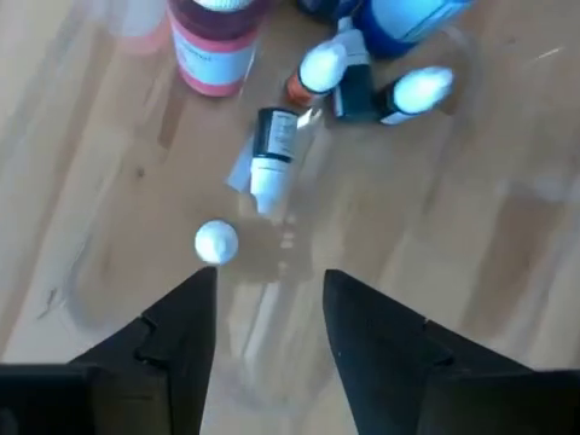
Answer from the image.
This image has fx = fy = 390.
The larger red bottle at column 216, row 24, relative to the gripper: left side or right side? left
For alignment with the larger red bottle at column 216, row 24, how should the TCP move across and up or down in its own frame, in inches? left: 0.7; up: 2.8
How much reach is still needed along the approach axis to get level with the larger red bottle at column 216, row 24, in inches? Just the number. 1.2
